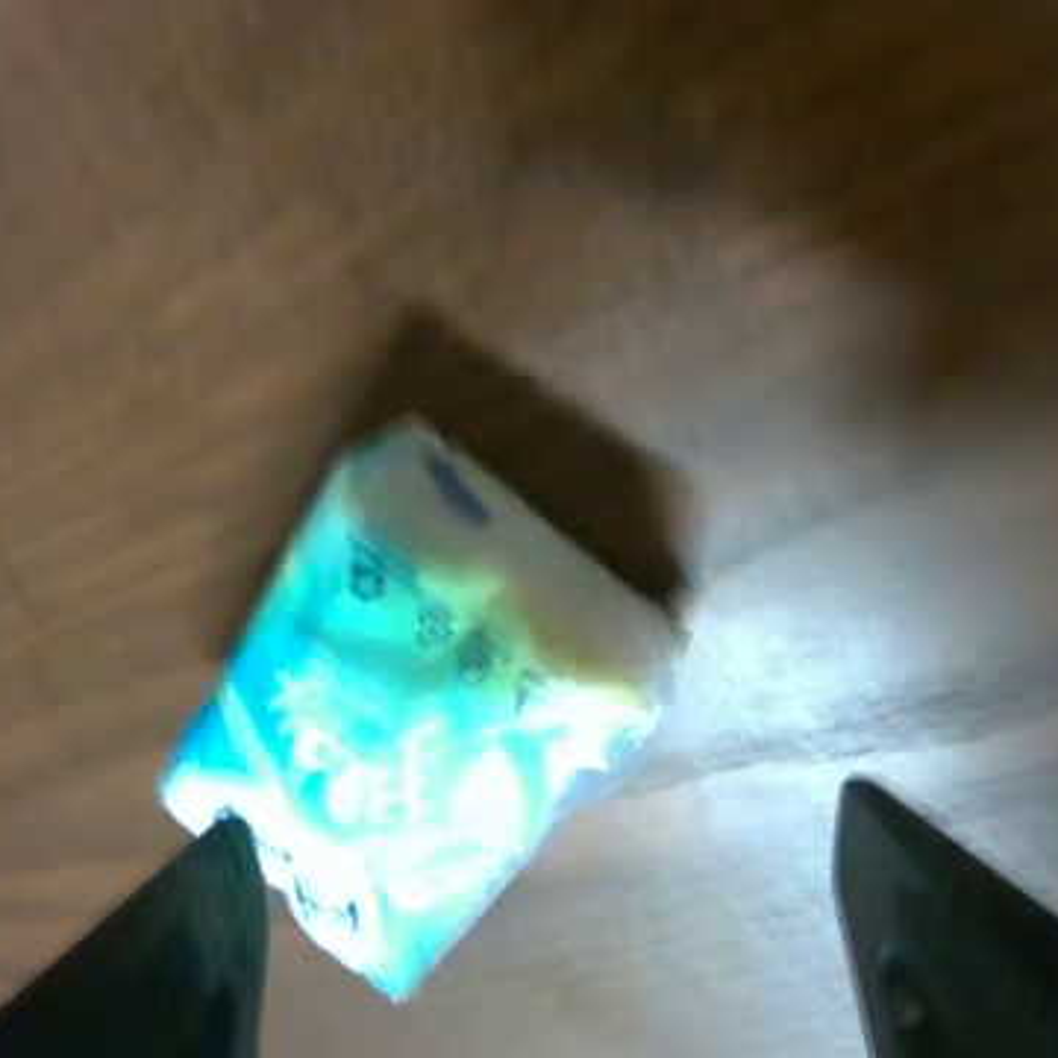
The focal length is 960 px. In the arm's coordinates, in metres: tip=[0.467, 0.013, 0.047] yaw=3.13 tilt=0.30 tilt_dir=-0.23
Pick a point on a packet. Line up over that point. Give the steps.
Packet: pixel (427, 706)
Where the gripper would land: (582, 731)
Error right in the image ≈ -0.019 m
Error up in the image ≈ 0.003 m
Image right, in the arm's axes = (cos(yaw), sin(yaw)) = (cos(3.13), sin(3.13)) = (-1.000, 0.012)
Image up, in the arm's axes = (-sin(yaw), cos(yaw)) = (-0.012, -1.000)
Move = error right · image right + error up · image up = -0.019 · (-1.000, 0.012) + 0.003 · (-0.012, -1.000) = (0.019, -0.003) m
New position = tip + move = (0.467, 0.013) + (0.019, -0.003) = (0.486, 0.010) m
Distance to move = √(0.019² + (-0.003)²) = 0.019 m
Lined up to begin with (within 0.02 m)? 0.019 < 0.02, so yes
